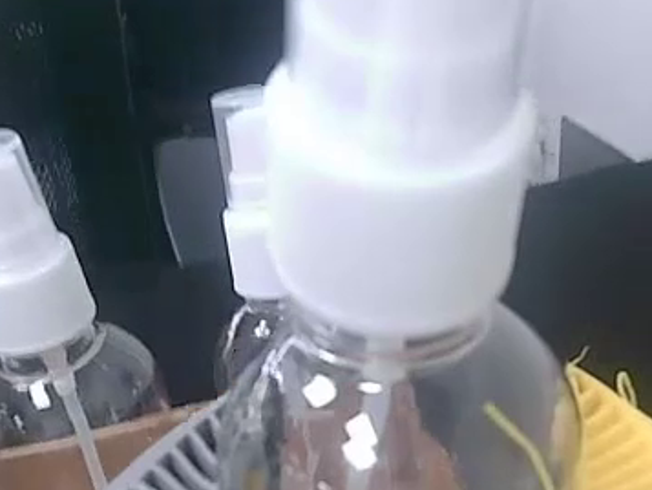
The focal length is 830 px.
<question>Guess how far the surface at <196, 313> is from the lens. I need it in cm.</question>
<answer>~41.9 centimeters</answer>
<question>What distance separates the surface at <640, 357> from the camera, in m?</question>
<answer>~0.343 meters</answer>
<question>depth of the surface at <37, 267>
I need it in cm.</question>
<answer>~17.6 centimeters</answer>
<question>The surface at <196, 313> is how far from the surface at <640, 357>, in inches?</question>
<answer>~8.3 inches</answer>
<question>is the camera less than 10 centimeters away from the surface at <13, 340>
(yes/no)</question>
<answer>no</answer>
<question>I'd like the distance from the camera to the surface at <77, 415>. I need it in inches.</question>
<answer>~7.5 inches</answer>
